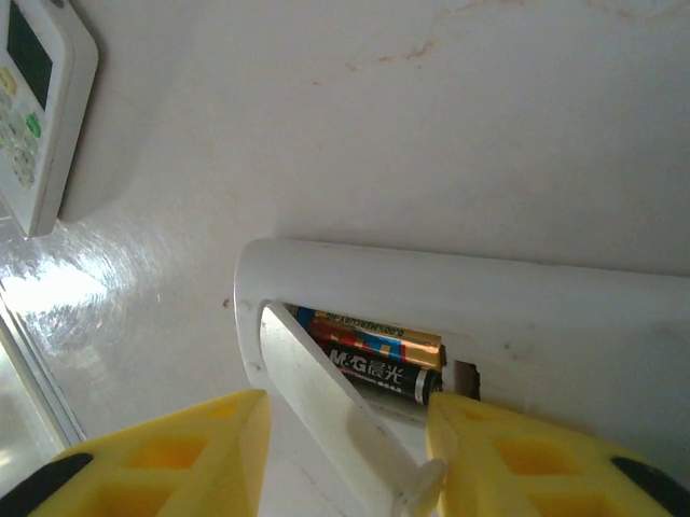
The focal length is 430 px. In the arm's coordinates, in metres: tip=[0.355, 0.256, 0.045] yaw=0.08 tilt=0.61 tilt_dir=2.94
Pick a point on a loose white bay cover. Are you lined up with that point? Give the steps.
Loose white bay cover: pixel (323, 410)
Where the gripper would land if lowered vertically: (348, 409)
Offset right in the image ≈ -0.006 m
Offset up in the image ≈ -0.002 m
Image right, in the arm's axes = (cos(yaw), sin(yaw)) = (cos(0.08), sin(0.08)) = (0.997, 0.080)
Image up, in the arm's axes = (-sin(yaw), cos(yaw)) = (-0.080, 0.997)
Move = offset right × image right + offset up × image up = -0.006 × (0.997, 0.080) + (-0.002) × (-0.080, 0.997) = (-0.006, -0.002) m
Target = tip + move = (0.355, 0.256) + (-0.006, -0.002) = (0.349, 0.254) m
Distance to move = √((-0.006)² + (-0.002)²) = 0.006 m
Lined up (within 0.02 m)? 0.006 < 0.02, so yes
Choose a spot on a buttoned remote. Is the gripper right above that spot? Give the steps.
Buttoned remote: pixel (39, 98)
Where the gripper would land if lowered vertically: (348, 409)
Offset right in the image ≈ -0.169 m
Offset up in the image ≈ 0.072 m
Image right, in the arm's axes = (cos(yaw), sin(yaw)) = (cos(0.08), sin(0.08)) = (0.997, 0.080)
Image up, in the arm's axes = (-sin(yaw), cos(yaw)) = (-0.080, 0.997)
Move = offset right × image right + offset up × image up = -0.169 × (0.997, 0.080) + 0.072 × (-0.080, 0.997) = (-0.174, 0.058) m
Target = tip + move = (0.355, 0.256) + (-0.174, 0.058) = (0.181, 0.314) m
Distance to move = √((-0.174)² + 0.058²) = 0.183 m
Lined up (within 0.02 m)? 0.183 ≥ 0.02, so no
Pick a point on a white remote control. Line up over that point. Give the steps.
White remote control: pixel (452, 292)
Where the gripper would land if lowered vertically: (348, 409)
Offset right in the image ≈ 0.017 m
Offset up in the image ≈ 0.029 m
Image right, in the arm's axes = (cos(yaw), sin(yaw)) = (cos(0.08), sin(0.08)) = (0.997, 0.080)
Image up, in the arm's axes = (-sin(yaw), cos(yaw)) = (-0.080, 0.997)
Move = offset right × image right + offset up × image up = 0.017 × (0.997, 0.080) + 0.029 × (-0.080, 0.997) = (0.015, 0.030) m
Target = tip + move = (0.355, 0.256) + (0.015, 0.030) = (0.370, 0.286) m
Distance to move = √(0.015² + 0.030²) = 0.034 m
Lined up already (within 0.02 m)? 0.034 ≥ 0.02, so no
